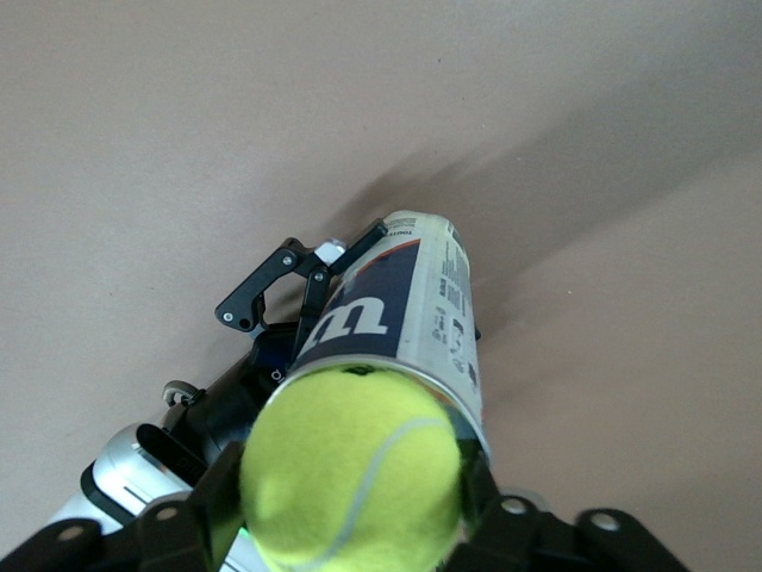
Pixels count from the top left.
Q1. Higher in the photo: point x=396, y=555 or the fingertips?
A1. The fingertips are higher in the photo.

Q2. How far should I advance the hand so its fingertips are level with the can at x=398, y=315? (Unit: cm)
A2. Roughly 2.0 cm ahead of the tips.

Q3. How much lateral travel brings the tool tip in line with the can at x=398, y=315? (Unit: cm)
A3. From here, 1.7 cm to the right.

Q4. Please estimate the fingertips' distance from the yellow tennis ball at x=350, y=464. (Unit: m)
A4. The yellow tennis ball at x=350, y=464 is 0.044 m away.

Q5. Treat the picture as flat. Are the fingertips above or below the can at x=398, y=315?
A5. The fingertips appear below the can at x=398, y=315 in the picture.

